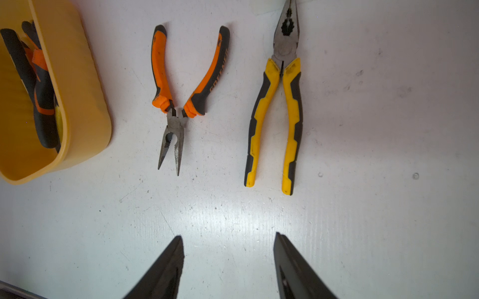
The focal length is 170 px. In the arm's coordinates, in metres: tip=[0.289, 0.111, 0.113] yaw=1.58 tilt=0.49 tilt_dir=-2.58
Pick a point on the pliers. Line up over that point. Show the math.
Pliers: pixel (283, 65)
Spot straight below the gripper: (259, 191)
Offset right in the picture ≈ 0.024 m
Offset up in the picture ≈ 0.125 m
Picture right, in the arm's axes = (cos(yaw), sin(yaw)) = (cos(1.58), sin(1.58)) = (-0.009, 1.000)
Picture up, in the arm's axes = (-sin(yaw), cos(yaw)) = (-1.000, -0.009)
Move = offset right * picture right + offset up * picture up = 0.024 * (-0.009, 1.000) + 0.125 * (-1.000, -0.009) = (-0.125, 0.023) m
New position = tip + move = (0.289, 0.111) + (-0.125, 0.023) = (0.164, 0.134) m
Length of the move = sqrt((-0.125)^2 + 0.023^2) = 0.127 m
Lined up to begin with (within 0.02 m)? 0.127 >= 0.02, so no
